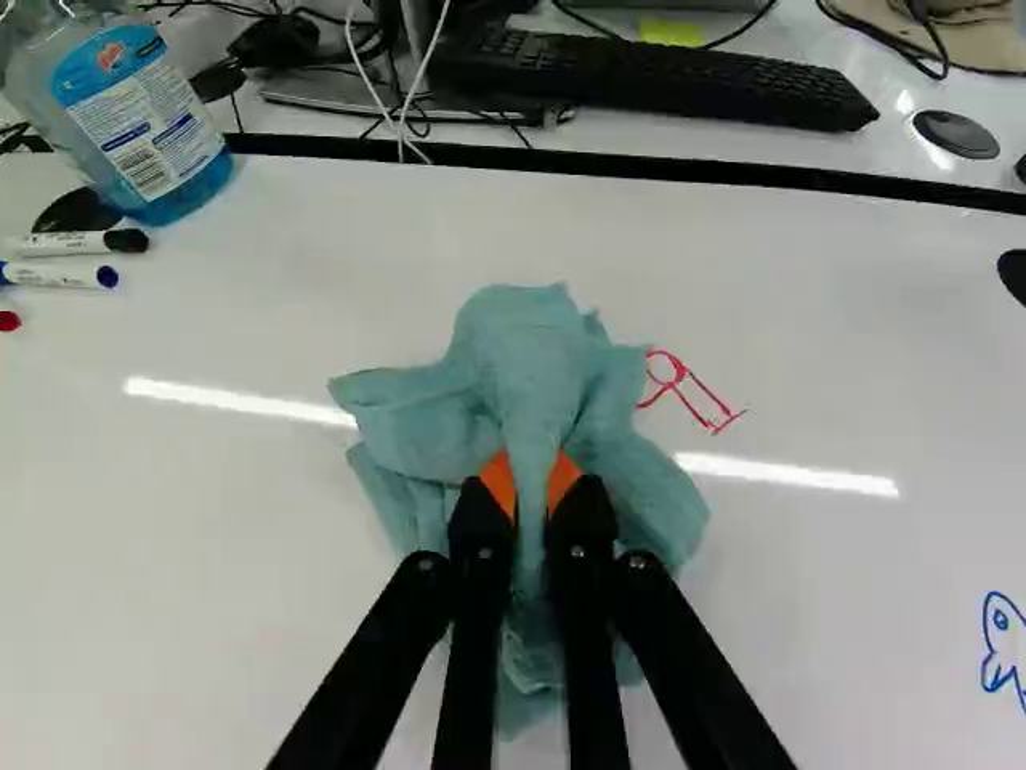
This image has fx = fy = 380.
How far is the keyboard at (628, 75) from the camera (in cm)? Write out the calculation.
True span ~ 43.1 cm
Opposite edges: (433, 56), (865, 100)
Span in the image = sqrt((865 - 433)**2 + (100 - 56)**2) = 434 px
Distance = focal length * true span / span in the image = 380 * 43.1 / 434 = 37.7 cm
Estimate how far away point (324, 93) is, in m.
0.391
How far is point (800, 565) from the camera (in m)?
0.195
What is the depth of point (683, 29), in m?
0.490
